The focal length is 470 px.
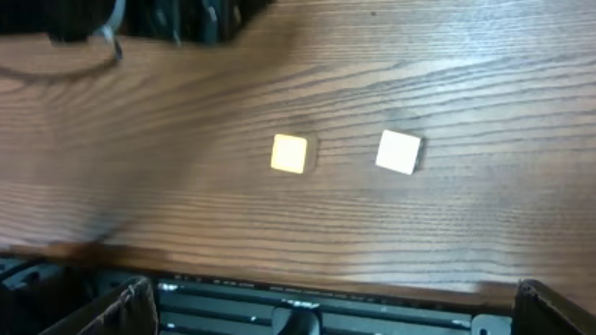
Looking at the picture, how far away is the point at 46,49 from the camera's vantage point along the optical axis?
53.8cm

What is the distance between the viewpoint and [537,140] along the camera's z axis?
1.169ft

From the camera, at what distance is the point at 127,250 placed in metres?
0.525

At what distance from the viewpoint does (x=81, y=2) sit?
0.248 metres

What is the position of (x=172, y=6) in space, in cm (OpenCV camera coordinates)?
(-7.6, -9.8, 28.4)

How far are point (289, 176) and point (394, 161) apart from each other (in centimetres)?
11.1

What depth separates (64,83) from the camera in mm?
534

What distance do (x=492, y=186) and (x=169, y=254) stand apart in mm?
328

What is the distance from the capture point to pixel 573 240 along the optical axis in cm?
35.5

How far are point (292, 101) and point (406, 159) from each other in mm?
124

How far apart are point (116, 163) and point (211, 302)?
0.181 meters

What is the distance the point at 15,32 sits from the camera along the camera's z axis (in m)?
0.229

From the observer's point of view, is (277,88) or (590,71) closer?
(590,71)

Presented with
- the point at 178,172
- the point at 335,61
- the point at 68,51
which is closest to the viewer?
the point at 335,61

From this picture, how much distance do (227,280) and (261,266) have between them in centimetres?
4.2

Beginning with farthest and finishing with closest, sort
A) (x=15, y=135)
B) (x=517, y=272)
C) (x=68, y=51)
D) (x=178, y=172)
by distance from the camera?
(x=15, y=135)
(x=68, y=51)
(x=178, y=172)
(x=517, y=272)

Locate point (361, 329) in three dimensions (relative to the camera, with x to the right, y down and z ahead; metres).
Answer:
(0.056, 0.139, 0.412)

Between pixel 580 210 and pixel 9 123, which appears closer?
pixel 580 210

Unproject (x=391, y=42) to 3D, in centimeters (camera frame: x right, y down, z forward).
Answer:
(8.1, -10.7, 39.1)

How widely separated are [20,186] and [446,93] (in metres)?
0.497

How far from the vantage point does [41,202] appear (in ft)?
1.856

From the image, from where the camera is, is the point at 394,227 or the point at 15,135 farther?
the point at 15,135

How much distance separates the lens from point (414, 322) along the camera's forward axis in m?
0.393
